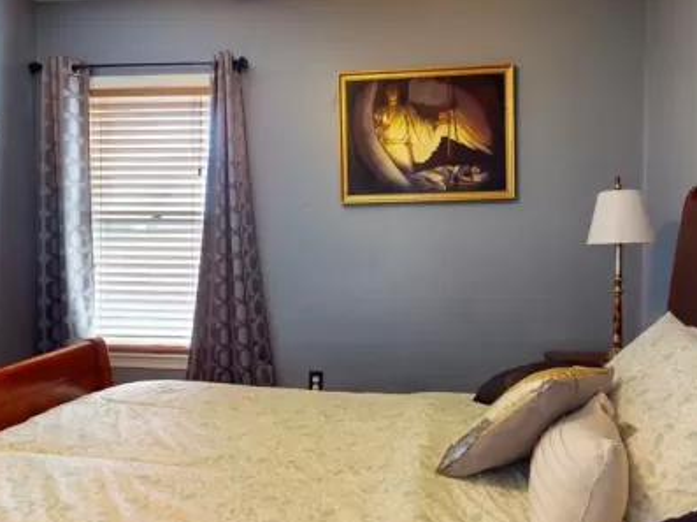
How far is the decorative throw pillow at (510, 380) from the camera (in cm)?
197.8
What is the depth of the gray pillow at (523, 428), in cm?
132.7
